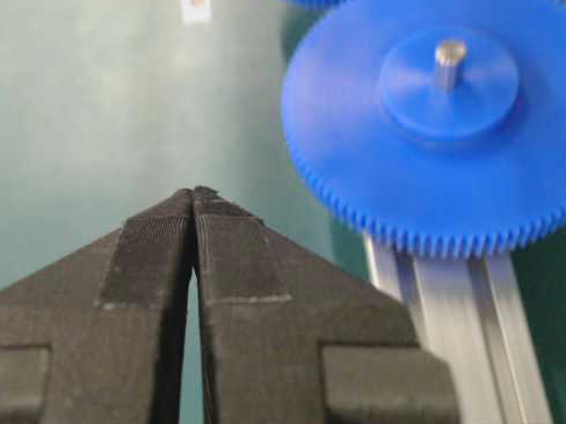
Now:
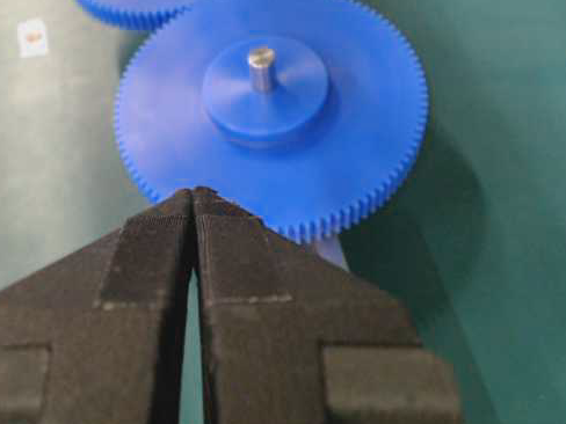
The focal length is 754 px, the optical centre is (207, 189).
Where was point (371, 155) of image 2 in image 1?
[562, 171]
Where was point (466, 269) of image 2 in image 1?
out of view
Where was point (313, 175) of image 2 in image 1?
[493, 185]
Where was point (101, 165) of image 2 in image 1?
[257, 142]
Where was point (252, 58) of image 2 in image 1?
[440, 52]
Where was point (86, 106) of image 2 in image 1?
[245, 79]
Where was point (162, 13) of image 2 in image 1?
out of view
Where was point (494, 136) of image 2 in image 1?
out of view
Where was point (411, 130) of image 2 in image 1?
out of view
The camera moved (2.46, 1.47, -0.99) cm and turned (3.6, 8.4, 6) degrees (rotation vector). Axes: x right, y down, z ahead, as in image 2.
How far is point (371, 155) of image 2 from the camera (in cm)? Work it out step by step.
Same point in image 1: (562, 171)
Lens distortion: small
Without the rotation = (562, 171) rotated by (-3.6, -8.4, -6) degrees = (434, 189)
Parallax in x = 434 - 371 = 63 px
Pixels from centre = 434 - 207 = 227 px
Depth = (focal length · move right - pixels from centre · move ahead) / parallax = (754 · 2.46 - 227 · (-0.99)) / 63 = (1854.84 - (-224.73)) / 63 = 2079.57 / 63 = 33.0 cm
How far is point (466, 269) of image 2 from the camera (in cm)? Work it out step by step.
Same point in image 1: out of view, so can't triangulate
Estimated depth ≈ 35.6 cm
